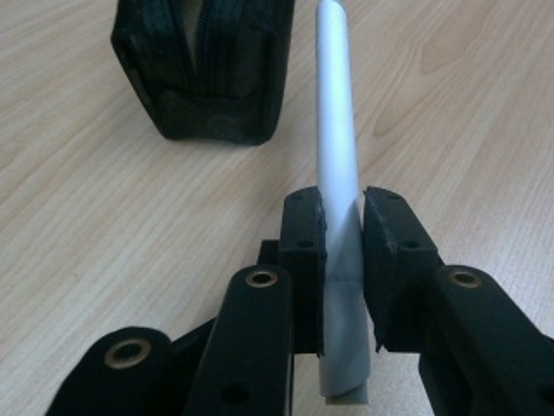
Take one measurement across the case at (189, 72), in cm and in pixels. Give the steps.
Real size ≈ 6.3 cm
Edge pixels: (125, 72), (284, 72)
Size in pixels = 284 − 125 = 159 px
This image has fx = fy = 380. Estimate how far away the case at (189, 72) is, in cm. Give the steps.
Distance from the camera = focal length × real size ÷ size in pixels = 380 × 6.3 ÷ 159 = 15.1 cm
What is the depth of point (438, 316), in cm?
6.9
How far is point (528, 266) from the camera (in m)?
0.158
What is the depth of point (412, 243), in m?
0.079
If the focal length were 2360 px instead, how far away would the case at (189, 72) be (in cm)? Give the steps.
Distance from the camera = focal length × real size ÷ size in pixels = 2360 × 6.3 ÷ 159 = 93.5 cm
